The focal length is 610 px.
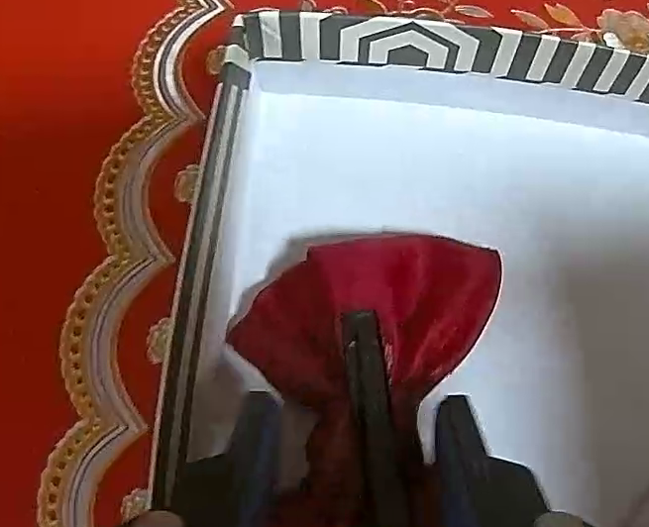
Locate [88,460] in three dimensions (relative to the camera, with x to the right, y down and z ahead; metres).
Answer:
(-0.060, 0.050, 0.142)

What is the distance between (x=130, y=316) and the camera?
15.5 centimetres

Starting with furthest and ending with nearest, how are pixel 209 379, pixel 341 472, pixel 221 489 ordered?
pixel 209 379, pixel 341 472, pixel 221 489

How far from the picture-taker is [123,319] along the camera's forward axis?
0.506 ft

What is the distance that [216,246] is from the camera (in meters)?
0.137

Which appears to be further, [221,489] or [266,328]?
[266,328]

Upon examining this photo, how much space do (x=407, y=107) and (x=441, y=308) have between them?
6.3 centimetres

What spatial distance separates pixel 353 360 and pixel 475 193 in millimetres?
63

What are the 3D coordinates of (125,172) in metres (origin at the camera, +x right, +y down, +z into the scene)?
(-0.057, -0.026, 0.168)

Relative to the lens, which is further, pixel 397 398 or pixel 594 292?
pixel 594 292

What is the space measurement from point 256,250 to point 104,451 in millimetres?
65

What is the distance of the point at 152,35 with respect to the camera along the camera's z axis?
18.5 centimetres

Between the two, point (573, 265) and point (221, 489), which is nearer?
point (221, 489)

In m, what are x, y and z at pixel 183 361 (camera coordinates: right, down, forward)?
(-0.028, 0.020, 0.120)

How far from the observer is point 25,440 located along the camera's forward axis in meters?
0.143

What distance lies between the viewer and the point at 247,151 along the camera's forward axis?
0.530 ft

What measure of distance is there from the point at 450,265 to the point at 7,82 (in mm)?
156

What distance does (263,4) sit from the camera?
18.9 cm

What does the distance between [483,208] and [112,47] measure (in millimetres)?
129

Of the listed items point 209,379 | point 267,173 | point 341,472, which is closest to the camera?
point 341,472

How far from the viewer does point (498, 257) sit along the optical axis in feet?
0.482

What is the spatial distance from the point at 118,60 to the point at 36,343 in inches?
3.64

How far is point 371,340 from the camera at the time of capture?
127 mm
